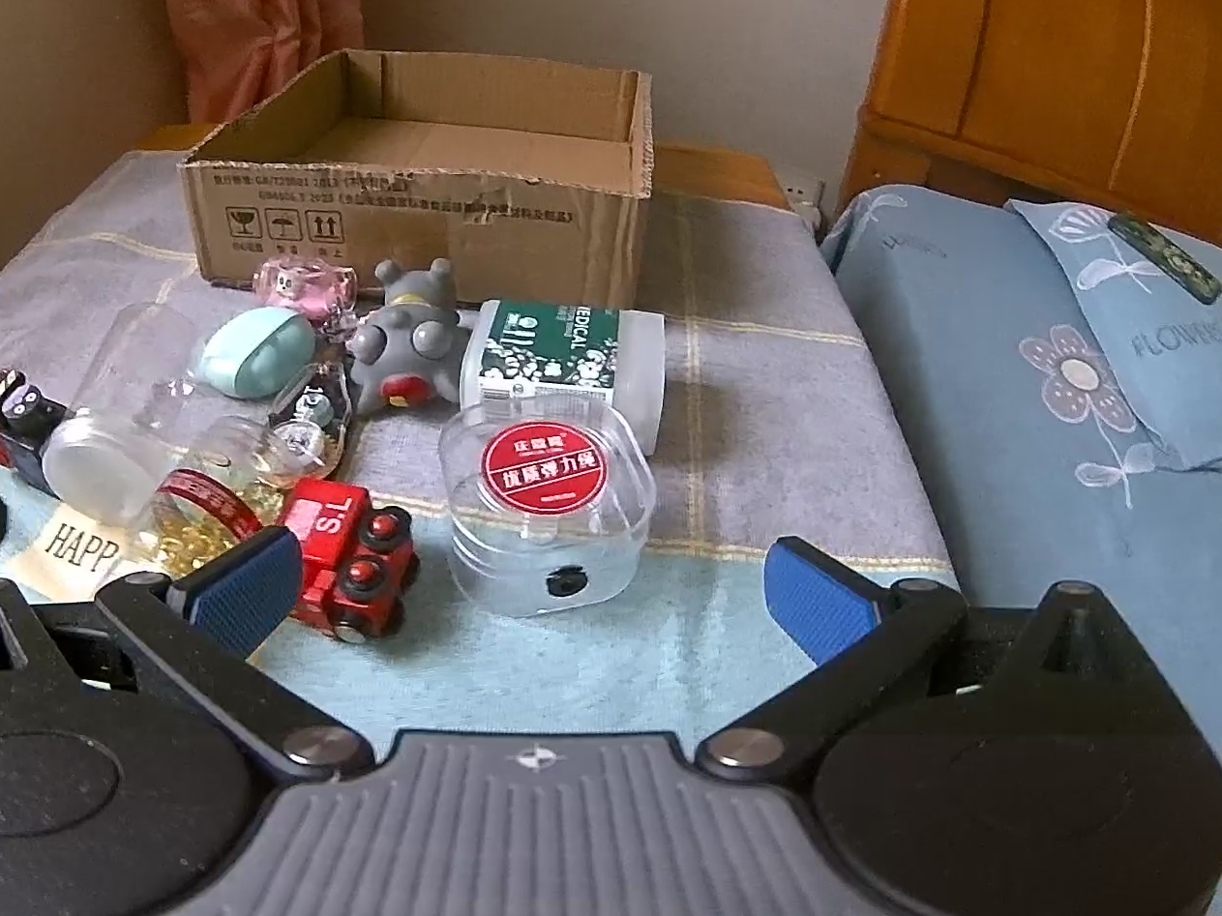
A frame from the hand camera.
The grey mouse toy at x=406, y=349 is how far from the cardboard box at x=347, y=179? 100 mm
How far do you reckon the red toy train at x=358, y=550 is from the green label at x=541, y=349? 114 mm
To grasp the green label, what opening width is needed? 56 mm
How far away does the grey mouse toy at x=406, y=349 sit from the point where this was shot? 311 mm
